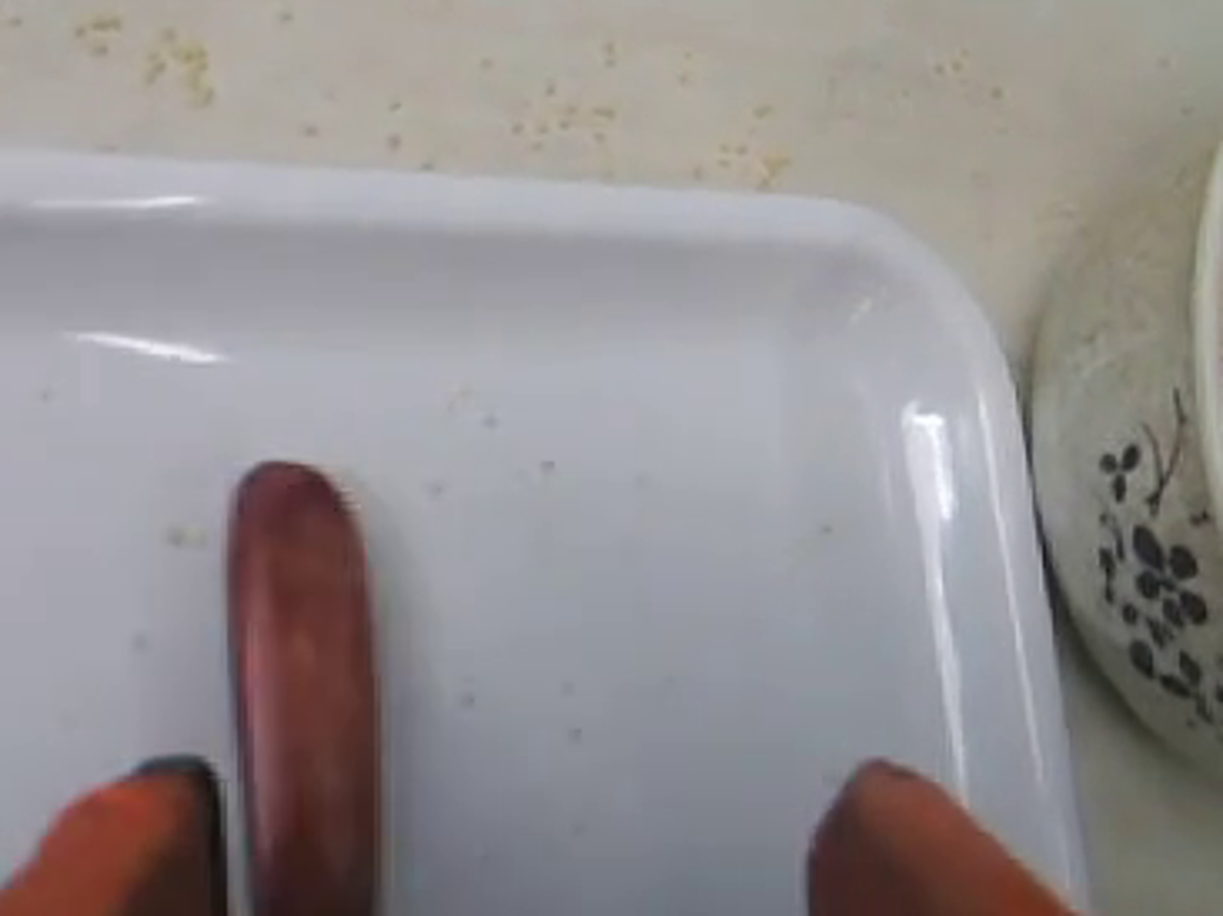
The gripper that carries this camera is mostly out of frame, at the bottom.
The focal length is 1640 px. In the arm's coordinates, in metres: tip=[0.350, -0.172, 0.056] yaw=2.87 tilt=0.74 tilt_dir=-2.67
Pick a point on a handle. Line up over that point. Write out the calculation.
Handle: at (302, 820)
Where the gripper would land: (246, 811)
Offset right in the picture ~ 0.006 m
Offset up in the picture ~ 0.000 m
Picture right, in the arm's axes = (cos(yaw), sin(yaw)) = (cos(2.87), sin(2.87)) = (-0.963, 0.268)
Picture up, in the arm's axes = (-sin(yaw), cos(yaw)) = (-0.268, -0.963)
Move = offset right * picture right + offset up * picture up = 0.006 * (-0.963, 0.268) + 0.000 * (-0.268, -0.963) = (-0.006, 0.002) m
New position = tip + move = (0.350, -0.172) + (-0.006, 0.002) = (0.344, -0.170) m
Length of the move = sqrt((-0.006)**2 + 0.002**2) = 0.006 m
Lined up before the move (within 0.02 m)? 0.006 < 0.02, so yes
